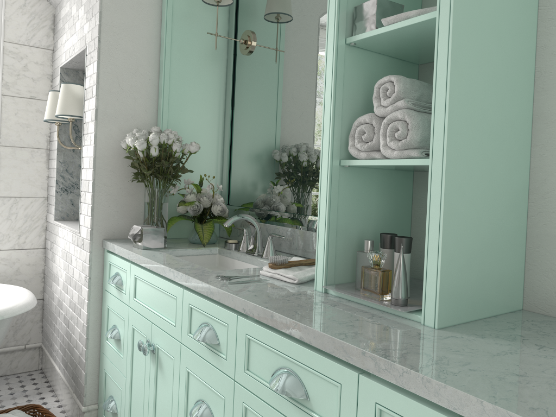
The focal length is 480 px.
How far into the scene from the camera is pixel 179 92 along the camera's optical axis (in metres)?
2.89

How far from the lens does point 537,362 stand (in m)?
1.05

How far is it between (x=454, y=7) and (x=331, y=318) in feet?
2.91

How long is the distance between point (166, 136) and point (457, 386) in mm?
1988

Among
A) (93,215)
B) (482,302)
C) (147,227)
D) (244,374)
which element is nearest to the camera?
(482,302)

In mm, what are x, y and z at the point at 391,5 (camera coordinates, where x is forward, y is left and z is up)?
(1565, -368, 596)

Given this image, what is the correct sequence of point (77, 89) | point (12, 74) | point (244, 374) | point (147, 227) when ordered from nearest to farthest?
point (244, 374), point (147, 227), point (77, 89), point (12, 74)

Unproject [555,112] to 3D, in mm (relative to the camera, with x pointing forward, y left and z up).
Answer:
(1459, -841, 231)

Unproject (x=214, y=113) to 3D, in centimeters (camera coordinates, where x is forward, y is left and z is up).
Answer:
(303, 40, 47)

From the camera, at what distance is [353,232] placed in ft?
5.57

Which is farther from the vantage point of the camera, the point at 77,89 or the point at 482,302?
the point at 77,89

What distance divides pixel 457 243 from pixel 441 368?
1.34ft

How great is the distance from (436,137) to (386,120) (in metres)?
0.22

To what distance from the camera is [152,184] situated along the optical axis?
258cm

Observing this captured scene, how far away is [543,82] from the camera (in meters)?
1.49

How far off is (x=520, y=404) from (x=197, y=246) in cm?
196

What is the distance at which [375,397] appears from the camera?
41.6 inches

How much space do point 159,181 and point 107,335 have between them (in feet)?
2.82

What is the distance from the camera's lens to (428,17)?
1.37 meters

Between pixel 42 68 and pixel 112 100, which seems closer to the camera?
pixel 112 100

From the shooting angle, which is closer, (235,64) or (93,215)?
(93,215)

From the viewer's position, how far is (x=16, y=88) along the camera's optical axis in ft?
11.5

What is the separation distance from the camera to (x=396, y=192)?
71.8 inches
